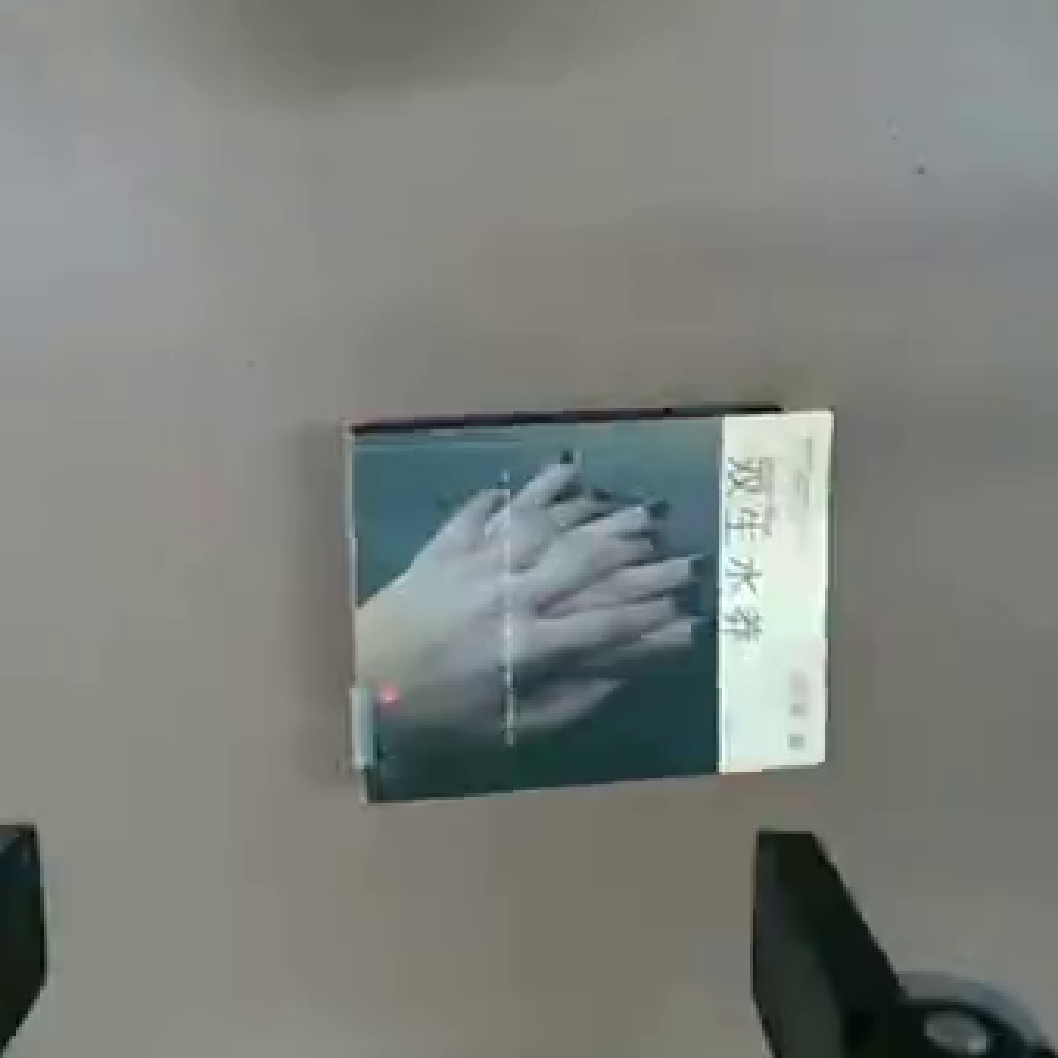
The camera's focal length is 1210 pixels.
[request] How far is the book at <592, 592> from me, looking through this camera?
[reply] approx. 52.5 cm
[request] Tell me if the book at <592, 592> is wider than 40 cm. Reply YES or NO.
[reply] NO
